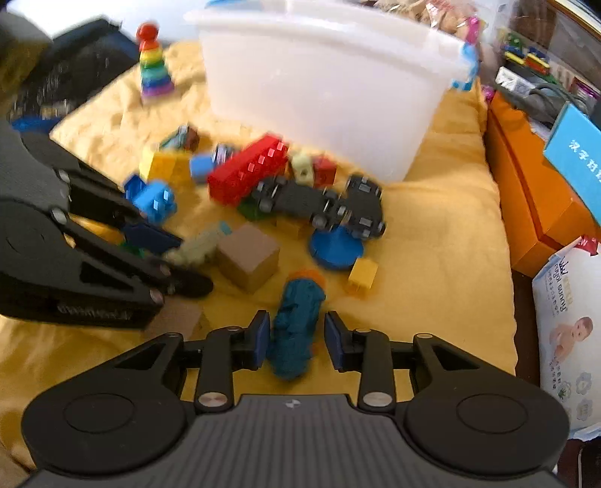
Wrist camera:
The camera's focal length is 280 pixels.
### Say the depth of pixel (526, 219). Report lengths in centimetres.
20.4 cm.

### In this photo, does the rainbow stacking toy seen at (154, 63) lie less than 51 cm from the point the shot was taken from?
Yes.

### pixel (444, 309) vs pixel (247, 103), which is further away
Pixel (247, 103).

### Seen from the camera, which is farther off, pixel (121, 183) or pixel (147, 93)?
Pixel (147, 93).

